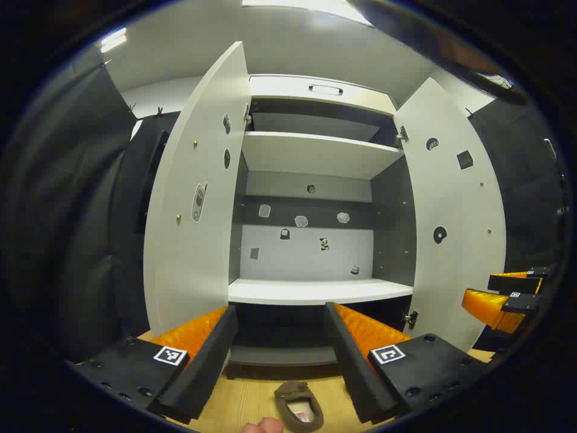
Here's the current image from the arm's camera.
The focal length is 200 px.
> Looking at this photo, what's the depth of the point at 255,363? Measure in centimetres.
35.2 centimetres
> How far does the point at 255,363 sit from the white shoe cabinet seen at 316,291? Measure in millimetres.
285 millimetres
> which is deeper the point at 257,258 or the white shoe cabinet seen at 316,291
the point at 257,258
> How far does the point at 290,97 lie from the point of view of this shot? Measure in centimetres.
52.7 centimetres
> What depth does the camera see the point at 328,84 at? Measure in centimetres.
54.9 centimetres
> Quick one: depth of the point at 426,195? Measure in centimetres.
40.5 centimetres
